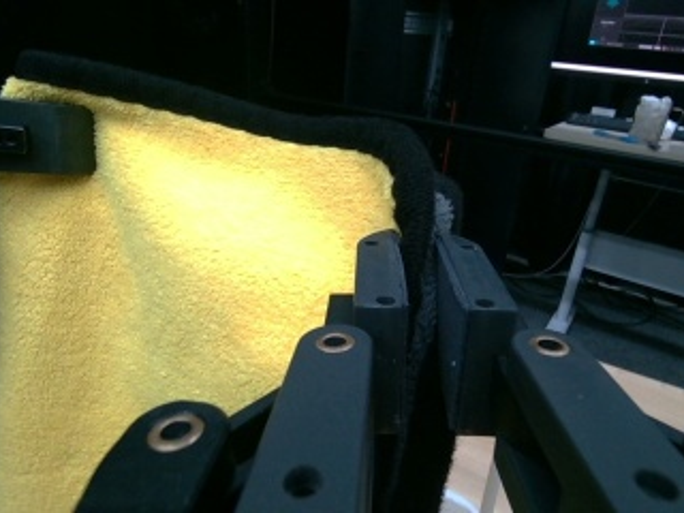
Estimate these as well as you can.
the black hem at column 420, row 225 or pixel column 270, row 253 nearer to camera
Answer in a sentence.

Of the black hem at column 420, row 225 and pixel column 270, row 253, the camera is closer to the black hem at column 420, row 225.

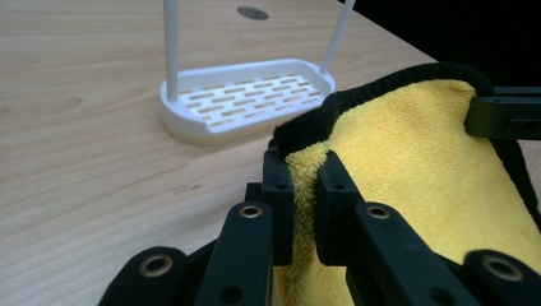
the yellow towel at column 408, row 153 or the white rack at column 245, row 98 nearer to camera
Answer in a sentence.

Of the yellow towel at column 408, row 153 and the white rack at column 245, row 98, the camera is closer to the yellow towel.

